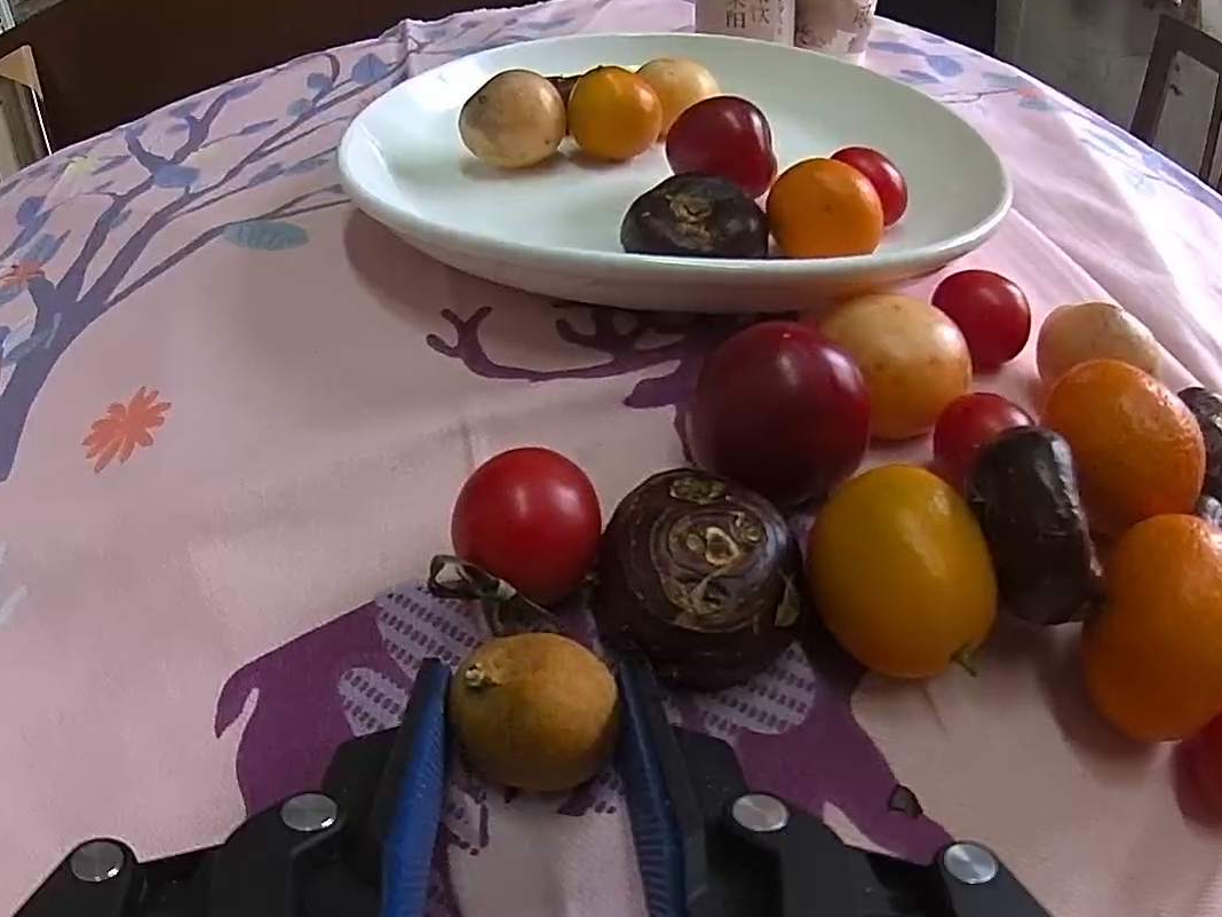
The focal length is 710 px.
Going to the orange fruit located at (1135,439) after the small red tomato located at (525,515), would the gripper head left or right?
Answer:
right
Would the orange fruit located at (1135,439) have to move leftward in the picture to reach its centre?
Answer:
yes
